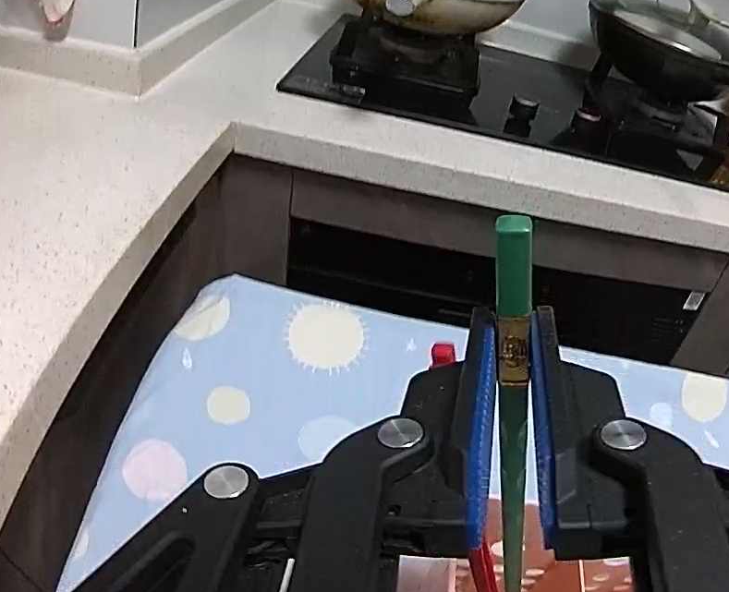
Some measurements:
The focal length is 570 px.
Comparing the surface at (691, 417) and the surface at (35, 12), the more distant object is the surface at (35, 12).
The distance between the lens and the surface at (67, 104) is 58.4cm.
The offset in depth of the surface at (241, 88) relative to the surface at (550, 470) is 61.2cm.
